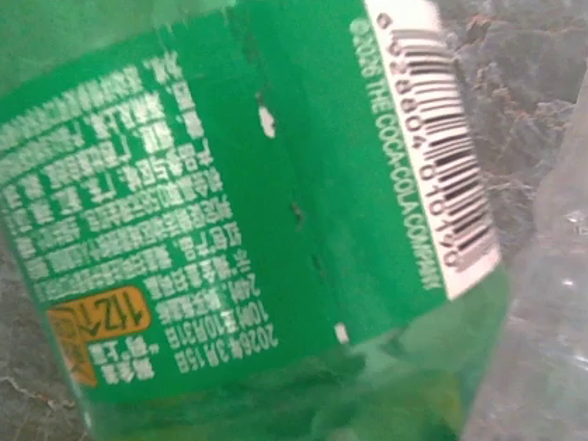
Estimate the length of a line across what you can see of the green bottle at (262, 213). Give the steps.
Real size: about 5.7 cm
Endpoints: (24, 275), (475, 159)
Size in pixels = sqrt((475 - 24)^2 + (275 - 159)^2) = 466 px
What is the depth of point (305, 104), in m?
0.057
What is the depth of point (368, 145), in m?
0.060
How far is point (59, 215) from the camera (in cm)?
5.9
